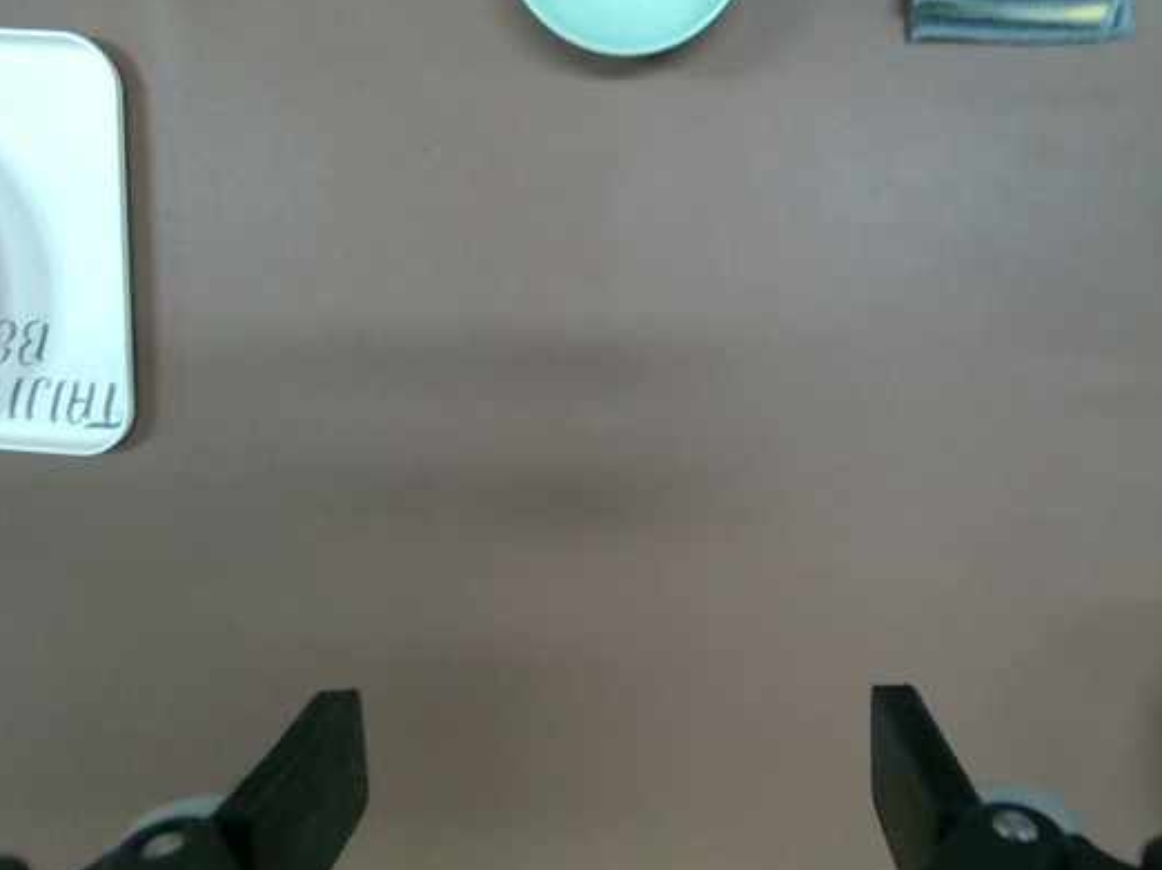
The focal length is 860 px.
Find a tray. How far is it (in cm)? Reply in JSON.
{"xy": [45, 381], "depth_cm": 56.6}
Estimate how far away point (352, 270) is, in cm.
54.4
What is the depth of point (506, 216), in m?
0.53
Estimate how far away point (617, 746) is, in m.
0.58
